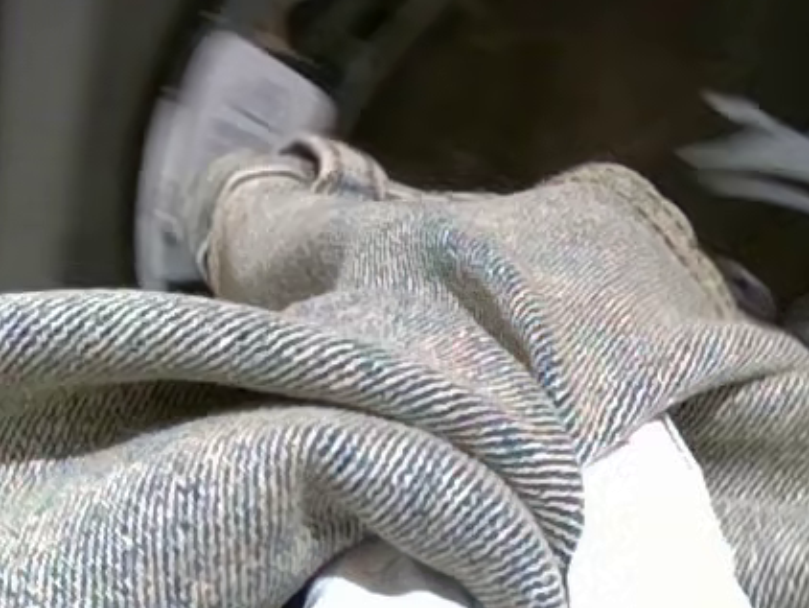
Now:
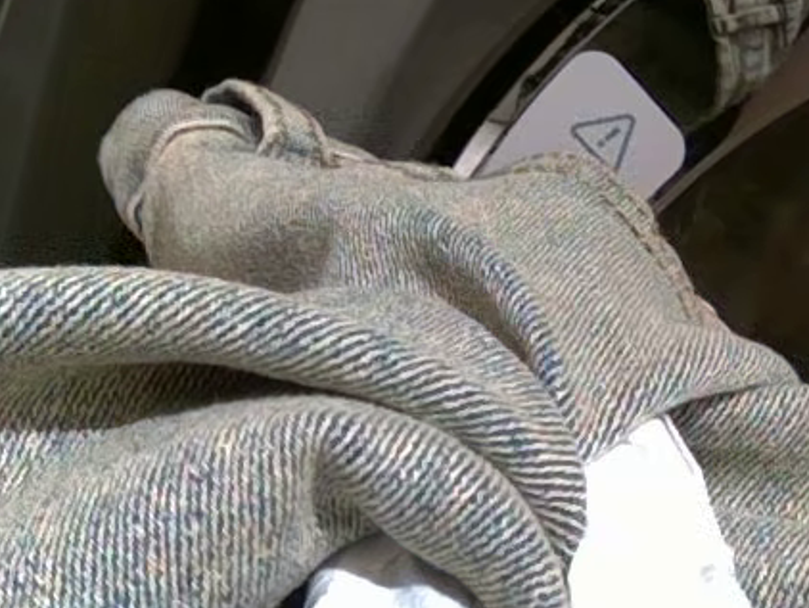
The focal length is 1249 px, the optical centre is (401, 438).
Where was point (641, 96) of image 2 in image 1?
[280, 69]
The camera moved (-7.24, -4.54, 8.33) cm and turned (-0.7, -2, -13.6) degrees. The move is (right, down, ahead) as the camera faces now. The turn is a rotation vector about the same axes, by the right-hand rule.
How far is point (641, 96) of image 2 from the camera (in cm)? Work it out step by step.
Same point in image 1: (280, 69)
Lens distortion: small
Corrected for the turn = (280, 69) rotated by (0.7, 2, 13.6) degrees = (415, 40)
Shift in x = 415 - 641 = -226 px
Pixels from centre = 415 - 401 = 14 px
Depth = (focal length * move right - pixels from centre * move ahead) / shift = (1249 * (-7.24) - 14 * 8.33) / (-226) = (-9042.76 - 116.62) / (-226) = -9159.38 / (-226) = 40.5 cm
